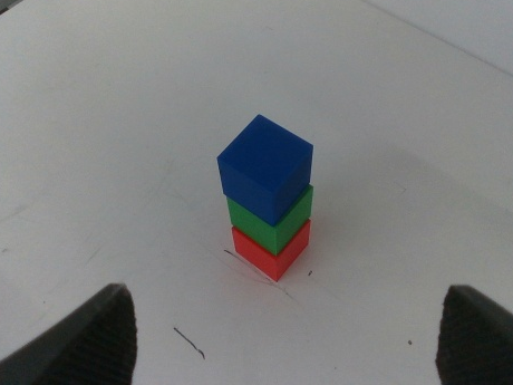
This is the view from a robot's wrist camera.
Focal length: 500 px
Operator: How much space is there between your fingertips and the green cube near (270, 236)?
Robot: It's 274 mm.
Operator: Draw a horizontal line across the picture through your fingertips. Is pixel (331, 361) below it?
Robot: Yes.
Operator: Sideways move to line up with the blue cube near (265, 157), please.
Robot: 5 mm left, approximately.
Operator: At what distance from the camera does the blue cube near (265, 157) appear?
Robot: The depth is 350 mm.
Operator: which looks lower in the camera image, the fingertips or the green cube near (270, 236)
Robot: In the camera image, the fingertips appear lower than the green cube near (270, 236).
